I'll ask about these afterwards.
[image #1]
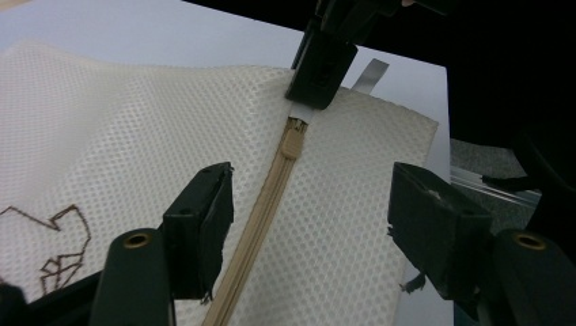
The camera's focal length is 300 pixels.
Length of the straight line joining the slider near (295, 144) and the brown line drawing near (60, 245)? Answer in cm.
14.4 cm
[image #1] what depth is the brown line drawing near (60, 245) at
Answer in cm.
16.4 cm
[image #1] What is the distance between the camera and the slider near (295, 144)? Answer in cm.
16.6 cm
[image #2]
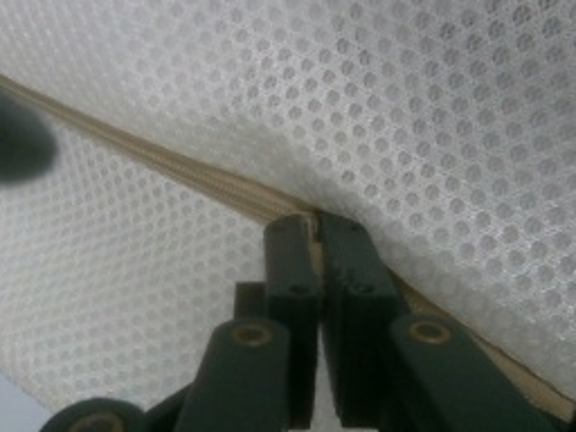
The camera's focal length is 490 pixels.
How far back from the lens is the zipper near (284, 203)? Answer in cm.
11.5 cm
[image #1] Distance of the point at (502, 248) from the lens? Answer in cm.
6.1 cm
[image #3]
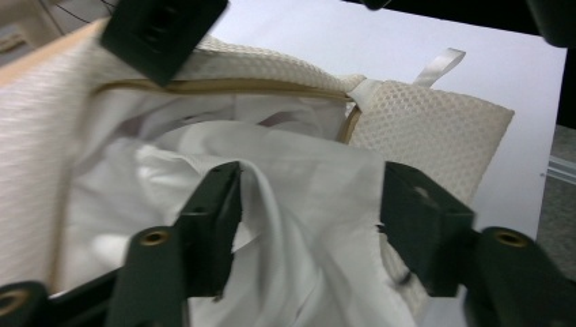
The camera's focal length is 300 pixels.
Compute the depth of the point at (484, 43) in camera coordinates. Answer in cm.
30.4 cm
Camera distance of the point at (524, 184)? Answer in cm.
20.3 cm
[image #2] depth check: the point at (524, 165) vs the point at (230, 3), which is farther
The point at (230, 3)
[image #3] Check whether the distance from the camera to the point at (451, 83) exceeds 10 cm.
Yes
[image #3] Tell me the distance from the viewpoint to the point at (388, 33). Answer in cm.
33.3 cm
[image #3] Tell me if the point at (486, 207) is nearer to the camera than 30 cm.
Yes
